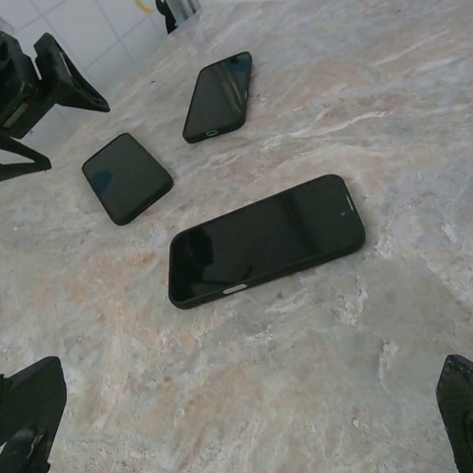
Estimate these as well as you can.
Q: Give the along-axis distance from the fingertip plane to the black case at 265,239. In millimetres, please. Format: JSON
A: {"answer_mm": 186}
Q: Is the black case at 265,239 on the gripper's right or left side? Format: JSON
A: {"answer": "right"}
